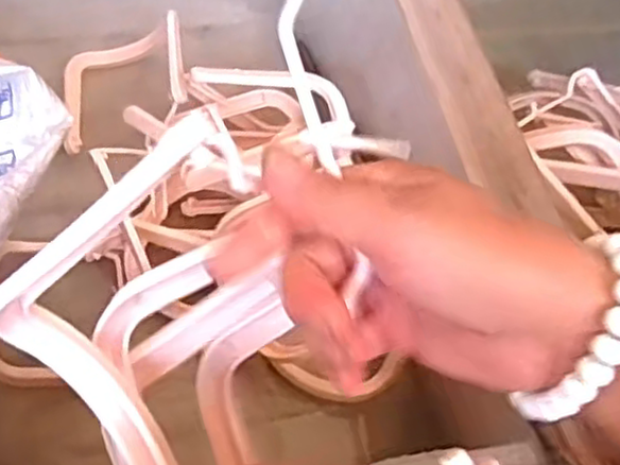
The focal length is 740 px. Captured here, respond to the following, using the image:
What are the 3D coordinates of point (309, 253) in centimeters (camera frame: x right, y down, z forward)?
(-0.2, 0.8, 30.1)

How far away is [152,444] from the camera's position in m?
0.391

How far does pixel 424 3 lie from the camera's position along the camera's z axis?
2.576 ft

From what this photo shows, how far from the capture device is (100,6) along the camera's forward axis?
3.320ft

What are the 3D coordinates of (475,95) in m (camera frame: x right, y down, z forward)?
(0.148, -0.132, 0.732)

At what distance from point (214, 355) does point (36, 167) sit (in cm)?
20.8

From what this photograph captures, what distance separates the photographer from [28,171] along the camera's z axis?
52.9cm

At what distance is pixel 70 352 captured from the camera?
1.226 feet

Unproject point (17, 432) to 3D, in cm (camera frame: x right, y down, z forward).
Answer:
(-30.4, 20.7, 74.0)

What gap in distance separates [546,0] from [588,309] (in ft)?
3.022

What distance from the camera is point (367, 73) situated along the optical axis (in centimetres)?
87.9

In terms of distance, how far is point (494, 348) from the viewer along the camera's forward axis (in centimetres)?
28.8

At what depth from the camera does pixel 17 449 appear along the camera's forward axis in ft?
2.431

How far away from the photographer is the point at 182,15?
104.0 cm

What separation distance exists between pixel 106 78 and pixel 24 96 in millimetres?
348
